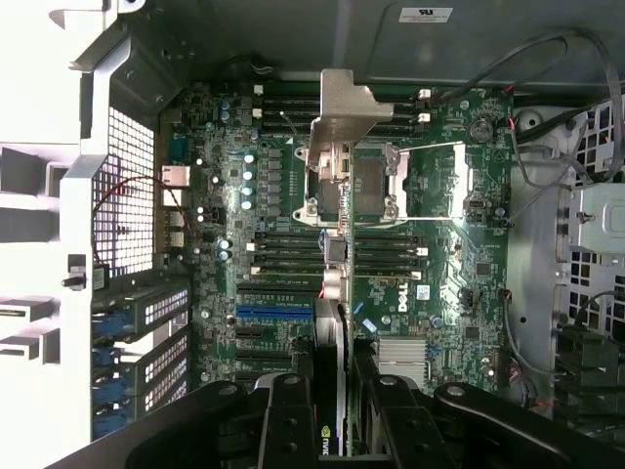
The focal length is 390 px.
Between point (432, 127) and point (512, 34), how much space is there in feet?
0.329

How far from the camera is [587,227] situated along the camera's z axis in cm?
25.9

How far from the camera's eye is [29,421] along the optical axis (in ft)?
1.221

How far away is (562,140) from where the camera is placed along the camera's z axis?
35.3 cm

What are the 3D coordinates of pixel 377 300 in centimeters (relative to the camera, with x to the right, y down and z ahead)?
(5.9, 5.5, 34.7)

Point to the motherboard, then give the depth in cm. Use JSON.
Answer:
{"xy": [448, 292], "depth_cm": 34.4}

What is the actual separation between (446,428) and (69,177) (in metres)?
0.209

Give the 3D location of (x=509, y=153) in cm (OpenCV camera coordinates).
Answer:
(17.6, -7.6, 33.9)

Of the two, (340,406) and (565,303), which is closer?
(340,406)

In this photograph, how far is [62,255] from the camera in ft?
0.663

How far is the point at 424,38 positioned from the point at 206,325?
0.293m

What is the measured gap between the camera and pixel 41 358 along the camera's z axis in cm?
32.9

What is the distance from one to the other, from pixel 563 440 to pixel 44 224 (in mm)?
418

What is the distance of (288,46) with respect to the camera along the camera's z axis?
0.933 feet

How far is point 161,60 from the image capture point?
0.835 feet

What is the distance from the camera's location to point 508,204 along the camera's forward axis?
339mm

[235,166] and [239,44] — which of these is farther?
[235,166]

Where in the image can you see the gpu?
(344, 117)

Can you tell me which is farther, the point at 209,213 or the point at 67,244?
the point at 209,213
